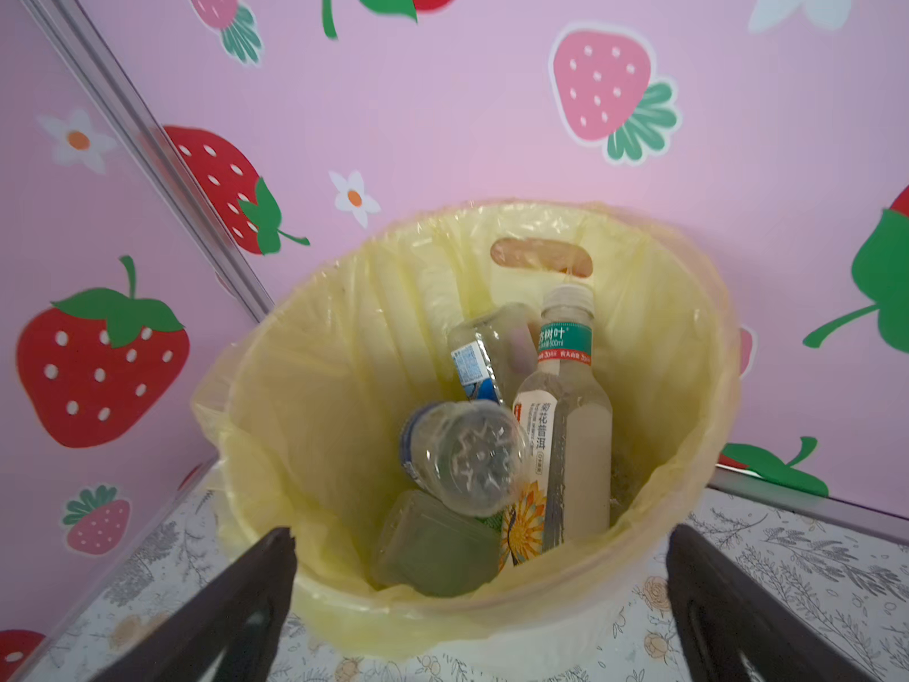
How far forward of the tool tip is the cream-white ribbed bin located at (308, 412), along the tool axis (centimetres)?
15.3 centimetres.
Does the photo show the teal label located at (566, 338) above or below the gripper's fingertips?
Above.
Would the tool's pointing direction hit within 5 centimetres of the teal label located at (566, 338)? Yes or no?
No.
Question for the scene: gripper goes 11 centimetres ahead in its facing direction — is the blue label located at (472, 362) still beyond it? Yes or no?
Yes.
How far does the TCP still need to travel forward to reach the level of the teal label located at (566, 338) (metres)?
0.185 metres.
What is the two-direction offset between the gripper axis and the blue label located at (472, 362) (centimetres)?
Left 0.4 centimetres, then down 7.5 centimetres.
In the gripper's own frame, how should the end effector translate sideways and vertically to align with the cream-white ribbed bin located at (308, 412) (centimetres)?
Left 11.6 centimetres, then down 7.9 centimetres.
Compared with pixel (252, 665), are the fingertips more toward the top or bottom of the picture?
Top.
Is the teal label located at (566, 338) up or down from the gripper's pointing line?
Down.
